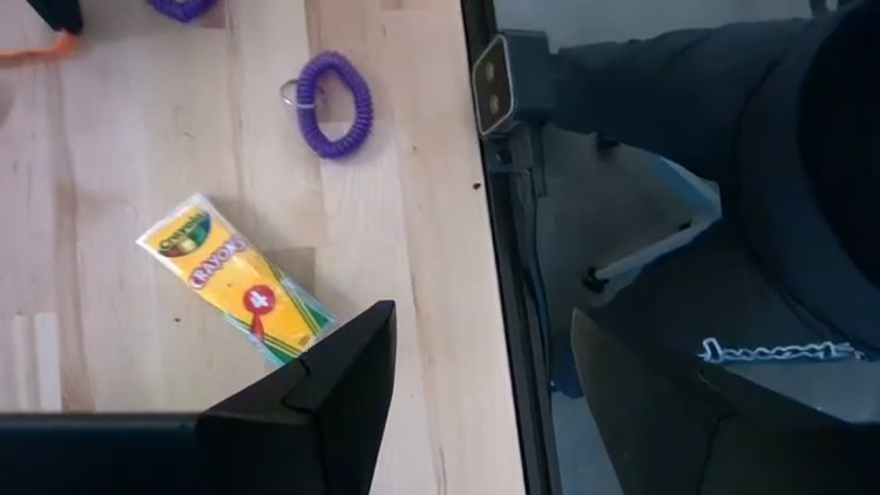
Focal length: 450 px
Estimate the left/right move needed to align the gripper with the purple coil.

Left 0.073 meters

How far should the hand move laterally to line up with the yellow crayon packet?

Left 0.111 meters

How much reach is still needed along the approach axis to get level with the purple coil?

Around 0.171 meters

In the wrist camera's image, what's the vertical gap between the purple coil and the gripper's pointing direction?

Up 0.047 meters

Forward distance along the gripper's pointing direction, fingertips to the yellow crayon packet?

Around 0.102 meters

